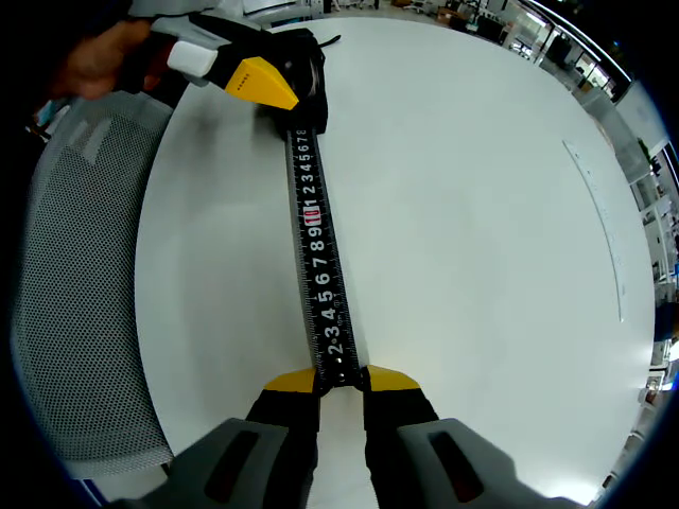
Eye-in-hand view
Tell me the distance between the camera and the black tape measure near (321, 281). 12.3 cm
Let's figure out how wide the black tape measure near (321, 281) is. 2.3 cm
